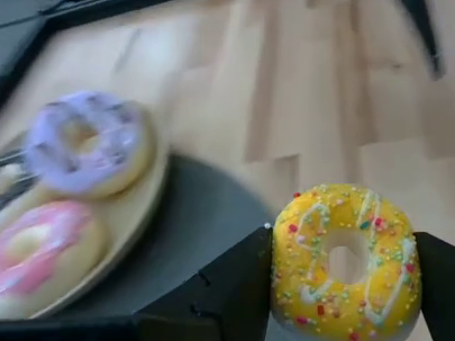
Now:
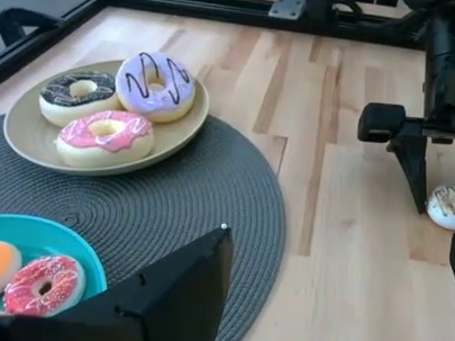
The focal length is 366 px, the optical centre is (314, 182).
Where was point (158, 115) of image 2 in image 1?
[102, 188]
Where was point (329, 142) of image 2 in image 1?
[364, 143]
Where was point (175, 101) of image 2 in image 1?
[116, 160]
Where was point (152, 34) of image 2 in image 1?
[103, 51]
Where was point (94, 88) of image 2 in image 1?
[19, 175]
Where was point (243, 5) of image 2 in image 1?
out of view
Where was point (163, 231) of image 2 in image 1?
out of view
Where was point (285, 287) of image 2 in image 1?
out of view
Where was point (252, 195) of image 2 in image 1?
hidden
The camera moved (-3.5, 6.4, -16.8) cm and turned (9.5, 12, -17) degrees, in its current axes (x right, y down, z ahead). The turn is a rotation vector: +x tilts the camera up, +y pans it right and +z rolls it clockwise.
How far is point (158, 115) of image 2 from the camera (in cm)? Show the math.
Same point in image 1: (102, 188)
Lens distortion: small
Without the rotation = (102, 188) rotated by (-9.5, -12, 17) degrees = (-16, 169)
Parallax in x = -16 - 158 = -174 px
Pixels from centre = -16 - 314 = -330 px
Depth = (focal length * move right - pixels from centre * move ahead) / parallax = (366 * (-3.5) - (-330) * (-16.8)) / (-174) = (-1281 - 5544) / (-174) = -6825 / (-174) = 39.2 cm
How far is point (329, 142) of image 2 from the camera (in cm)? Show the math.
Same point in image 1: (364, 143)
Lens distortion: small
Without the rotation = (364, 143) rotated by (-9.5, -12, 17) degrees = (288, 208)
Parallax in y = 208 - 142 = 66 px
Pixels from centre = 208 - 182 = 26 px
Depth = (focal length * move down - pixels from centre * move ahead) / parallax = (366 * 6.4 - 26 * (-16.8)) / 66 = (2342.4 - (-436.8)) / 66 = 2779.2 / 66 = 42.1 cm
